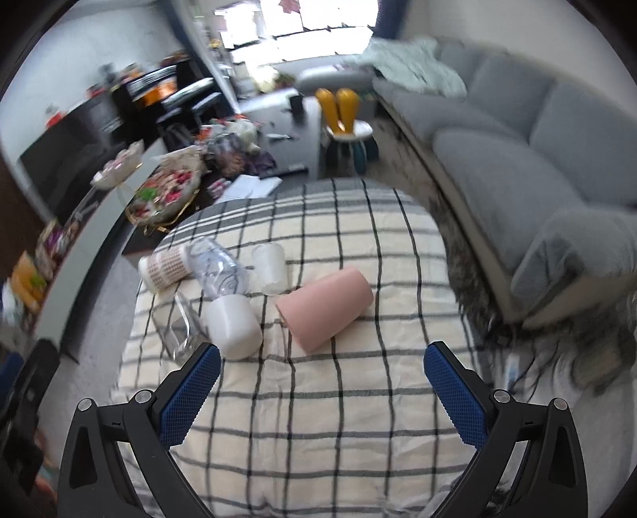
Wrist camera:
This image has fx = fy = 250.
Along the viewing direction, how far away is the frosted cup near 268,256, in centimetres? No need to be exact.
35

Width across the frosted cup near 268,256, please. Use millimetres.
47

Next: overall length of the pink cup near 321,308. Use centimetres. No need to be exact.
11

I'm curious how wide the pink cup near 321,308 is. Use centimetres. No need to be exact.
7

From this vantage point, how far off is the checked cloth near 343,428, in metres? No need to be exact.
0.24

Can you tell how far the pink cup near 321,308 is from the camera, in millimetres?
272

